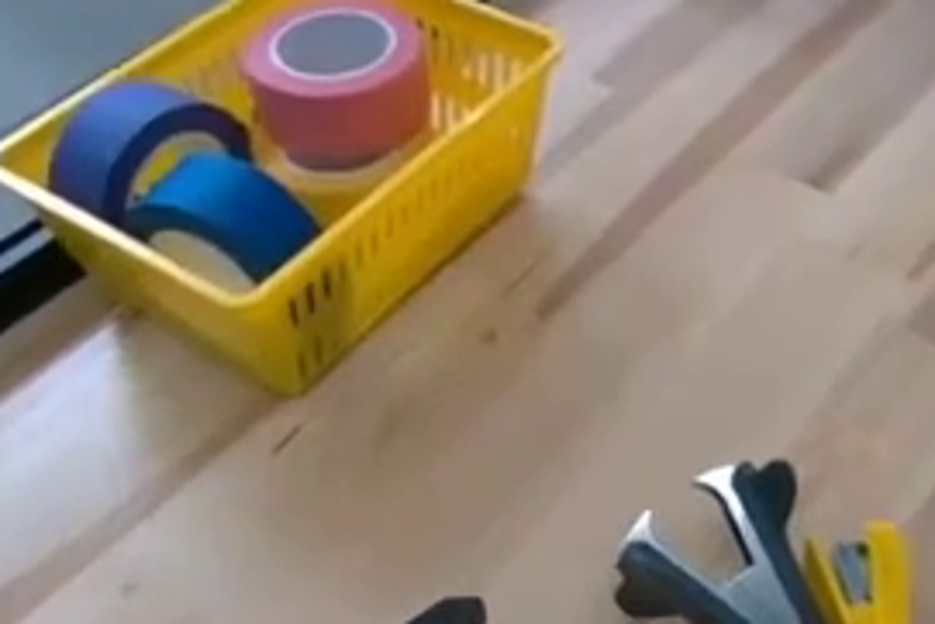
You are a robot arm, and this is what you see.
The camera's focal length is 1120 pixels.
- Coming at the pink tape roll at pixel x=336, y=74 from the side opposite the blue roll at pixel x=139, y=112: is that the left or right in the camera image?
- Right
- A mislabeled point sits on the blue roll at pixel x=139, y=112 although it was supposed to mark the pink tape roll at pixel x=336, y=74. Is the mistake an offset to the right or left?
- Left
- Taking x to grow rightward, would the offset dx = x_centre - x_object for the yellow basket at pixel x=284, y=325 be negative or positive?
- Positive
